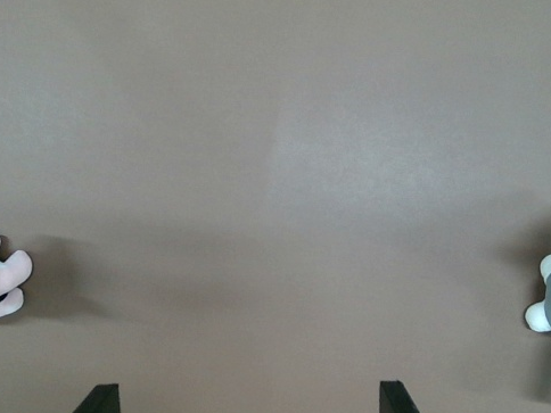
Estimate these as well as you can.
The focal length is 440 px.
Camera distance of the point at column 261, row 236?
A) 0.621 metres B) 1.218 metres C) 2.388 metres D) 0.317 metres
A) 0.621 metres
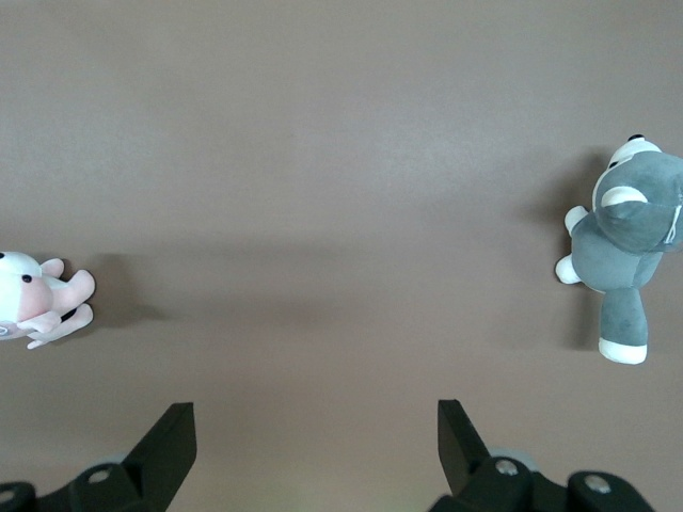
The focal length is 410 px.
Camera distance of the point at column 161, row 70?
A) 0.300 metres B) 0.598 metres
B) 0.598 metres
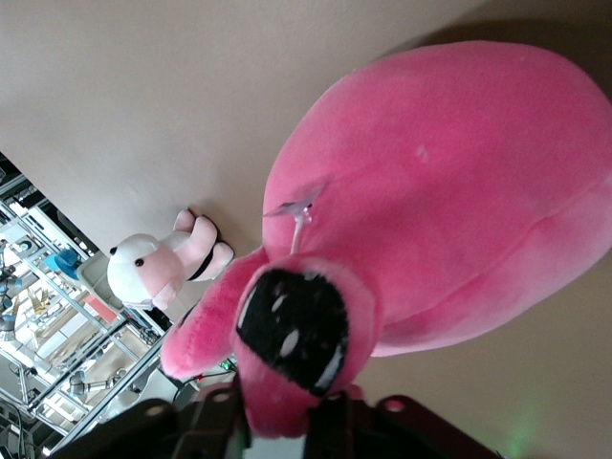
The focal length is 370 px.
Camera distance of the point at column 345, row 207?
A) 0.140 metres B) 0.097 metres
A) 0.140 metres
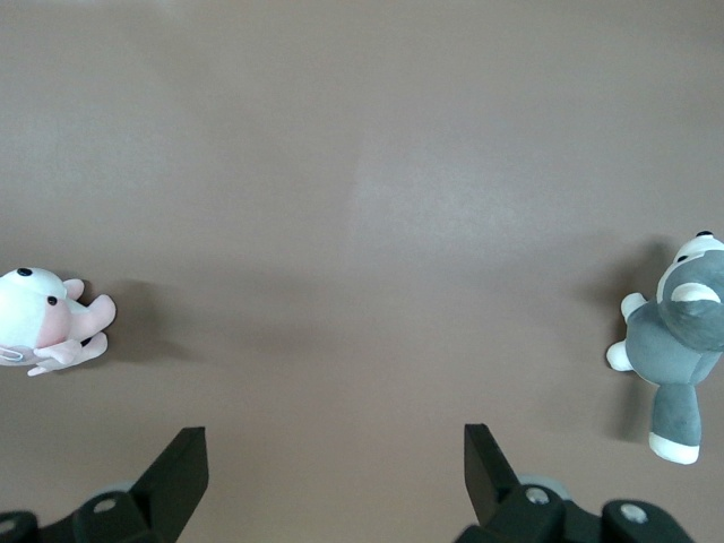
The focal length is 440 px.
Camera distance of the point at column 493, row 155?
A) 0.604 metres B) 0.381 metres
A) 0.604 metres
